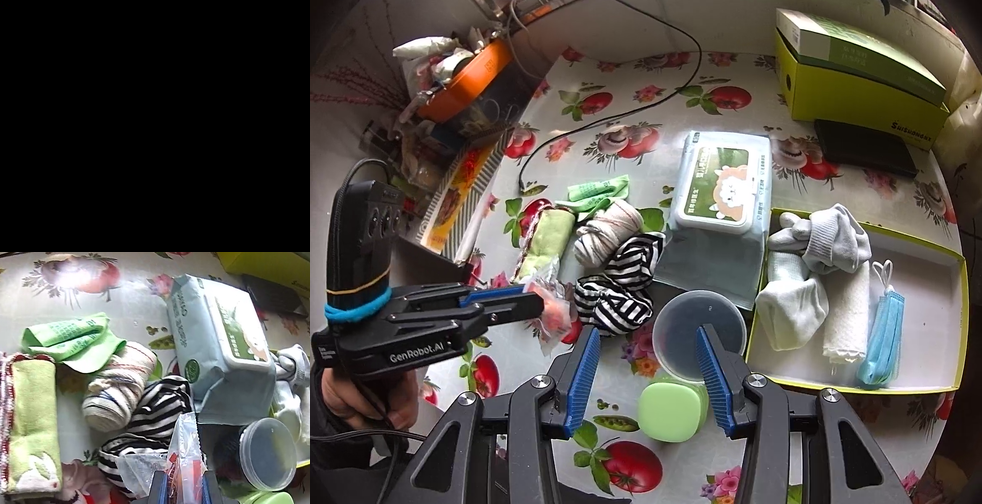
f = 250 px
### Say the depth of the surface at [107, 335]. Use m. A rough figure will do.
0.25 meters

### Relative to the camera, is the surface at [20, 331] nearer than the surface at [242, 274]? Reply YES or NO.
YES

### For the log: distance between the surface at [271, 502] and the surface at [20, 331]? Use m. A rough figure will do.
0.30 meters

